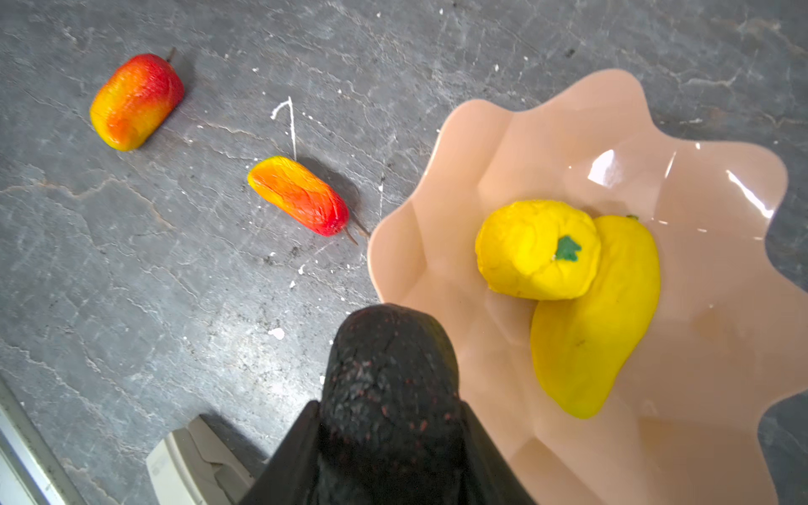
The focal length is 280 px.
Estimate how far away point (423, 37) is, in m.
0.256
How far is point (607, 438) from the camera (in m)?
0.187
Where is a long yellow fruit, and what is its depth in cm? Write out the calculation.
Position in the image: (587, 332)
Edges: (547, 393), (645, 227)
Apparent size = sqrt((645 - 547)**2 + (393 - 227)**2) = 193 px
Actual size ~ 10.9 cm
Depth = focal length * actual size / apparent size = 280 * 10.9 / 193 = 15.8 cm
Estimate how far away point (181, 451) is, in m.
0.195
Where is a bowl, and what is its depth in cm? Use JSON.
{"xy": [669, 446], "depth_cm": 17.6}
